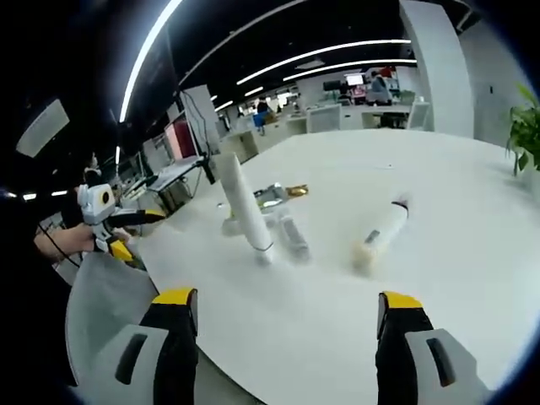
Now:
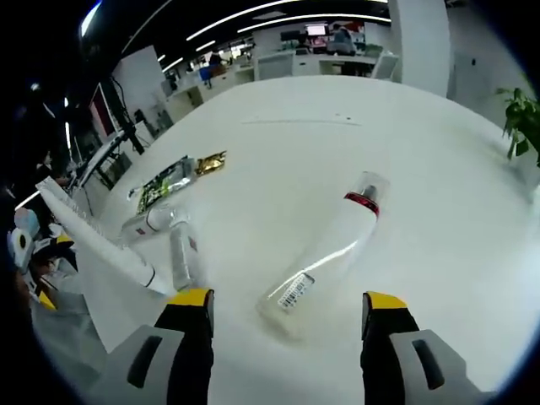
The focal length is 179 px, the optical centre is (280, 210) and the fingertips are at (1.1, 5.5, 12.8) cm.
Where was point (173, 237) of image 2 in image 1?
[287, 224]
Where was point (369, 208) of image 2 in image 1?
[402, 207]
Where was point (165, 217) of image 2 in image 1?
[270, 218]
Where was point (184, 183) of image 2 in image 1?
[277, 202]
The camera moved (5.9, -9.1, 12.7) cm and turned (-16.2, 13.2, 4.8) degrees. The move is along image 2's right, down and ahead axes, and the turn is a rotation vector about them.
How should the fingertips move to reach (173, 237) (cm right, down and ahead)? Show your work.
In image 1: (287, 224)
Lens distortion: too large to triangulate
Depth ≈ 17.6 cm
Right of the camera ≈ -12.3 cm
Down from the camera ≈ 3.1 cm
From the fingertips = (right, down, depth) − fingertips = (-12.3, 3.1, 17.6) − (1.1, 5.5, 12.8) = (-13.4, -2.4, 4.8) cm
Between the fingers? no
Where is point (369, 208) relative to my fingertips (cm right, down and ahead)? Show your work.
In image 1: (402, 207)
Lens distortion: large, but it has little effect on this depth
With the camera's turn undone = (402, 207) rotated by (16.2, -13.2, -4.8) degrees = (351, 150)
Parallax in y = 150 − 208 = -58 px
Pixels from centre = 150 − 210 = -60 px
Depth = (focal length × move down − pixels from centre × move ahead) ÷ parallax = (179 × (-9.1) − (-60) × 12.7) ÷ (-58) = (-1628.9 − (-762)) ÷ (-58) = -866.9 ÷ (-58) = 14.9 cm
Right of the camera ≈ 8.0 cm
Down from the camera ≈ -0.2 cm
From the fingertips = (right, down, depth) − fingertips = (8.0, -0.2, 14.9) − (1.1, 5.5, 12.8) = (6.9, -5.7, 2.1) cm
Between the fingers? no
